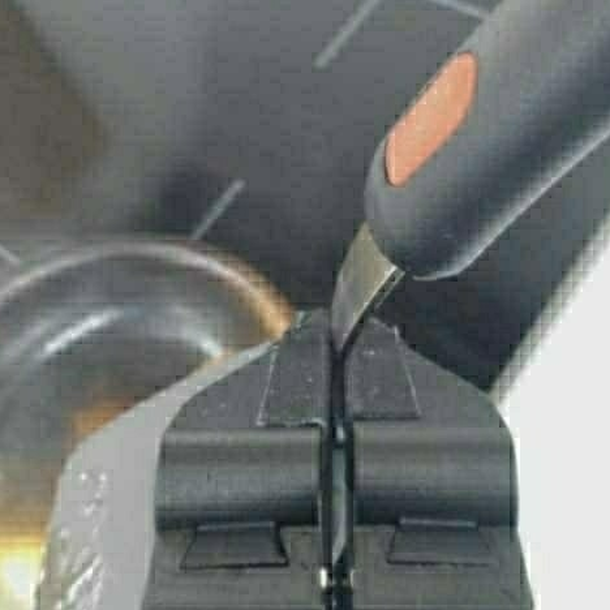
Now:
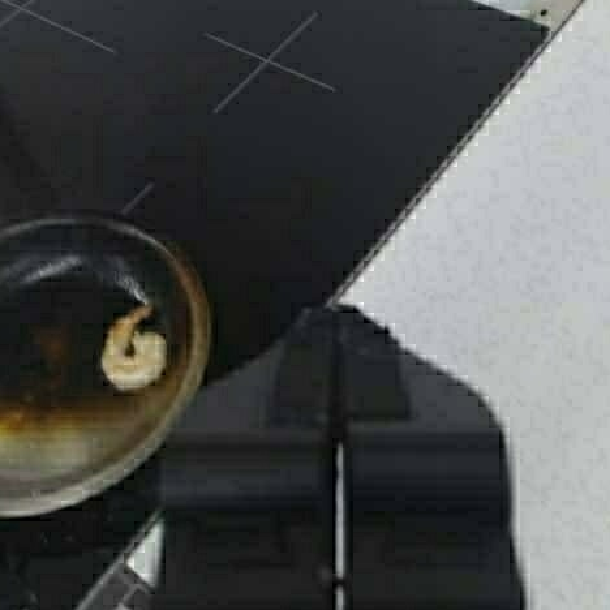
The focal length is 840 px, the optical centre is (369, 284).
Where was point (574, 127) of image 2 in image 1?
out of view
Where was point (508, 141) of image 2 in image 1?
out of view
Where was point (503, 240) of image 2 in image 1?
out of view
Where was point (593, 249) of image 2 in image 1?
out of view
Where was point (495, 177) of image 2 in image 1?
out of view
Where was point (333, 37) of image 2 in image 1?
out of view
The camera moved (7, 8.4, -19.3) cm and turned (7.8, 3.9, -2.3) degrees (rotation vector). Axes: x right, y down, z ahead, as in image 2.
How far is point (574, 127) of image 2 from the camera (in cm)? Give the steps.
Match in image 1: out of view, so can't triangulate
Depth ≈ 59.9 cm
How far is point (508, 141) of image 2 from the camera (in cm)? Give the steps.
Match in image 1: out of view, so can't triangulate
Depth ≈ 59.5 cm
